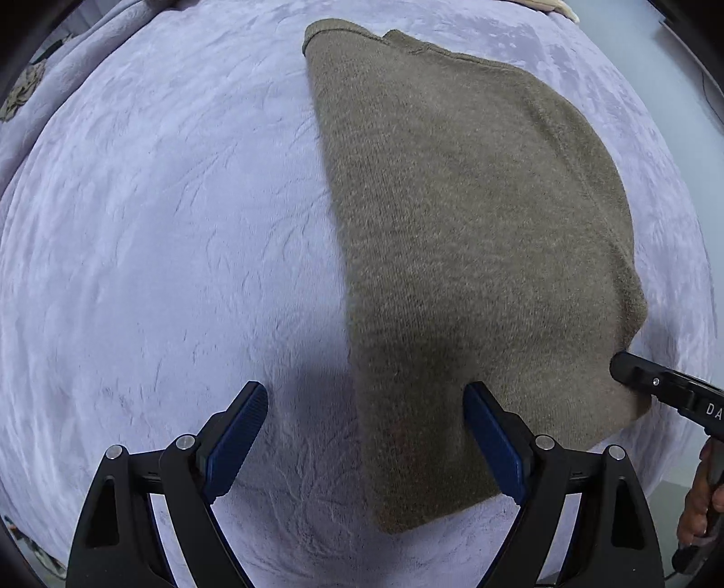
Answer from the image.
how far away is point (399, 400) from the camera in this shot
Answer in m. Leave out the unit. 0.11
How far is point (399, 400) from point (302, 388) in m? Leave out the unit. 0.04
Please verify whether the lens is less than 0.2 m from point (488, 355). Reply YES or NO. YES
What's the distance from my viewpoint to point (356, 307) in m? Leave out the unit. 0.13
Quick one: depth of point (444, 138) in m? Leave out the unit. 0.13
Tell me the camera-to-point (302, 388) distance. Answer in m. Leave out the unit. 0.12
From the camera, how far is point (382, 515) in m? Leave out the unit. 0.11
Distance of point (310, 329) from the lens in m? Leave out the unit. 0.13
